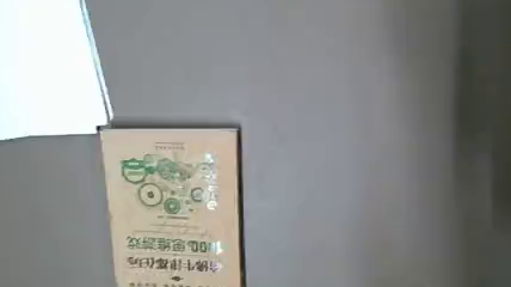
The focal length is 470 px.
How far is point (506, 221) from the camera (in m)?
0.593
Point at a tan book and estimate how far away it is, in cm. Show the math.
Pixel: (171, 178)
Edge pixels: (110, 216), (239, 212)
Size in the image = sqrt((239 - 110)^2 + (216 - 212)^2) = 129 px
Actual size: about 17.3 cm
Depth = focal length * actual size / size in the image = 470 * 17.3 / 129 = 63.0 cm
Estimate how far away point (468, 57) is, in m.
0.552
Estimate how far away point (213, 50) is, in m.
0.566
